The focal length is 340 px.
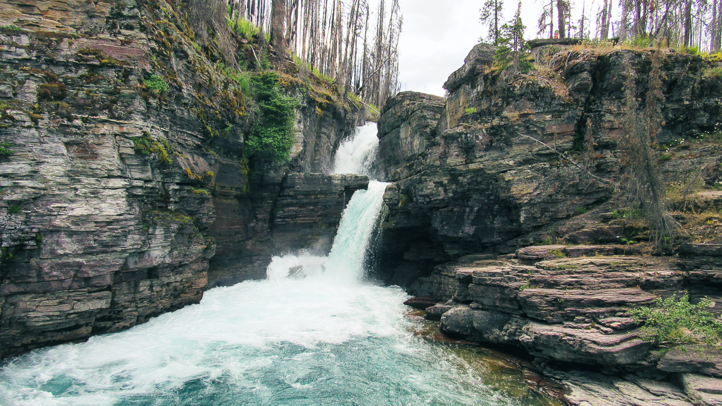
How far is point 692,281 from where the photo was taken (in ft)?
24.8

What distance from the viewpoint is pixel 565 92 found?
1219 cm

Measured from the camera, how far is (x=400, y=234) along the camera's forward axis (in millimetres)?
16766

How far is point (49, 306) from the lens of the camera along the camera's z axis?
8.92 meters

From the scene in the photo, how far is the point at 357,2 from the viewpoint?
31.3 meters

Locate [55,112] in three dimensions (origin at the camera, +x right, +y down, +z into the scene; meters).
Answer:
(-8.51, -2.53, 9.34)

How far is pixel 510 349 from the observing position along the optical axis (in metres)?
9.48

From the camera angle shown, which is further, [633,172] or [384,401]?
[633,172]

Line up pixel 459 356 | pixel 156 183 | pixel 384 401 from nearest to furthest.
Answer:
pixel 384 401 < pixel 459 356 < pixel 156 183

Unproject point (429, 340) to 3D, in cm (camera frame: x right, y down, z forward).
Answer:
(212, 427, 1042)

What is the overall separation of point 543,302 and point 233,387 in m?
7.78

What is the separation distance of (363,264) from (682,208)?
13.0m

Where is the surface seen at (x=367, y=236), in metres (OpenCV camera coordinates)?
(0.34, 1.80, 17.89)

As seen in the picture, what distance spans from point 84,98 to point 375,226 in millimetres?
12496

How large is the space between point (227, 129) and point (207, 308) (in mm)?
7437

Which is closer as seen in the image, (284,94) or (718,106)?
(718,106)

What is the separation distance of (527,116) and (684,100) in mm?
4896

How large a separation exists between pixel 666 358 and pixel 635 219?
416cm

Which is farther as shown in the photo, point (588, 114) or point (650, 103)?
point (588, 114)

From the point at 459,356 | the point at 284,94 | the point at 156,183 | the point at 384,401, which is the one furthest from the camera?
the point at 284,94

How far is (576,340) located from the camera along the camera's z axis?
7434mm

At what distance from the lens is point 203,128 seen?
13.1 m

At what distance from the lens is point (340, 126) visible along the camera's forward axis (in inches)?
1010
